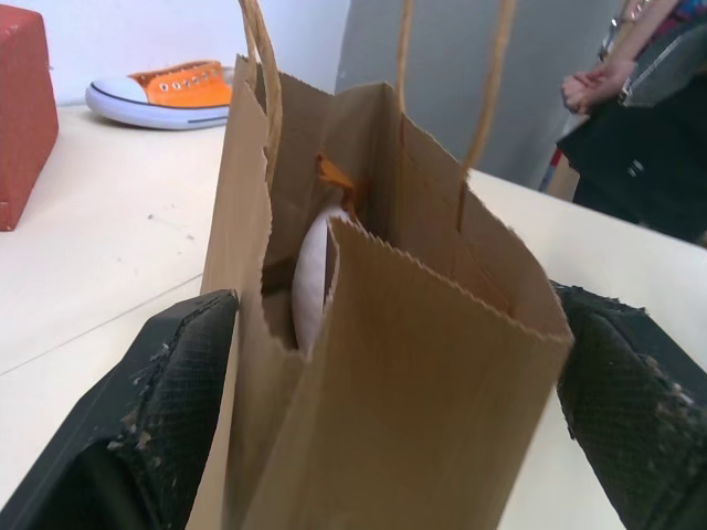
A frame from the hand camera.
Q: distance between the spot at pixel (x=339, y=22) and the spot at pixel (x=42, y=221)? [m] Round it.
I'd say 0.75 m.
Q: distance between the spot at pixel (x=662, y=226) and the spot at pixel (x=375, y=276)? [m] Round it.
I'd say 1.01 m.
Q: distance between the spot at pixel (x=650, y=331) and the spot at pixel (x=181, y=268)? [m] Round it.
I'd say 0.30 m.
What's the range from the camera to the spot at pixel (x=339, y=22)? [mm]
874 mm.
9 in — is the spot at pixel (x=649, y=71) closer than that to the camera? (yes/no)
Yes
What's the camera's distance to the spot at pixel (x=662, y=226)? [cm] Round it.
The camera is 86 cm from the spot at pixel (x=662, y=226).
